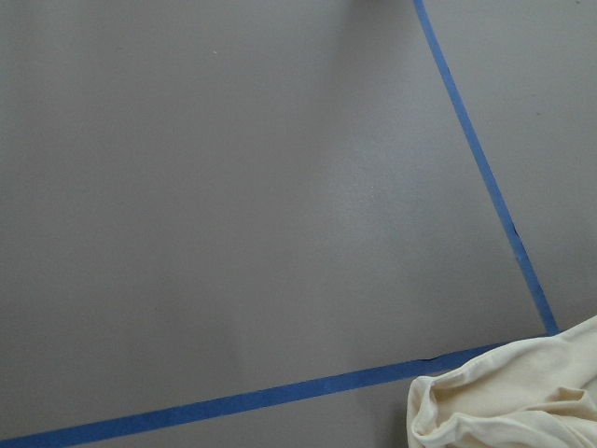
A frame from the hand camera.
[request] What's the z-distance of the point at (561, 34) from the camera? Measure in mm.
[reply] 430
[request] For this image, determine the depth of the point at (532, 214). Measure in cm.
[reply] 34.1
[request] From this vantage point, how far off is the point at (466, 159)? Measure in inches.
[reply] 13.9
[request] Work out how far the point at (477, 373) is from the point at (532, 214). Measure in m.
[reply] 0.145
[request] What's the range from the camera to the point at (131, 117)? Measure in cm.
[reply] 33.0
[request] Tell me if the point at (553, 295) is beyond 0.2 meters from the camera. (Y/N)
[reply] Y
